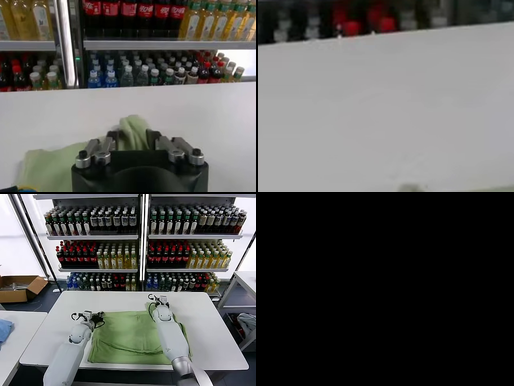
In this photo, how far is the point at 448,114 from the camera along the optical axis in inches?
11.84

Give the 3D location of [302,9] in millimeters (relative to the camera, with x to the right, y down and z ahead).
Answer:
(-209, -215, 1069)

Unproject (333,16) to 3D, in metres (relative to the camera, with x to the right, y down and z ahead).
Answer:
(-0.122, -0.184, 0.989)

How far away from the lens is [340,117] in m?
0.30

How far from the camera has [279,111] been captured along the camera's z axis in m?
0.31

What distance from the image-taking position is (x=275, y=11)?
1.07 m

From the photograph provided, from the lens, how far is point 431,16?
1.05m

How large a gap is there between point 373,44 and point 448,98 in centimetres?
10.8

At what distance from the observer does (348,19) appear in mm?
958

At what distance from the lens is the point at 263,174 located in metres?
0.26

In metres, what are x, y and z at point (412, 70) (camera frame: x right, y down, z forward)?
(0.022, -0.021, 0.351)

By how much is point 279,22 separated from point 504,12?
524 mm

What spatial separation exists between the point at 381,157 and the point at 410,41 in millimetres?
157

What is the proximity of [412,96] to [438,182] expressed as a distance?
9.1 centimetres

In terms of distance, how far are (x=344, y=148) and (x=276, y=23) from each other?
82.7 centimetres

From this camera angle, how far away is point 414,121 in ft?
0.97

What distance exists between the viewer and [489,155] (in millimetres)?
263

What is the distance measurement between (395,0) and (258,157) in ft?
2.79
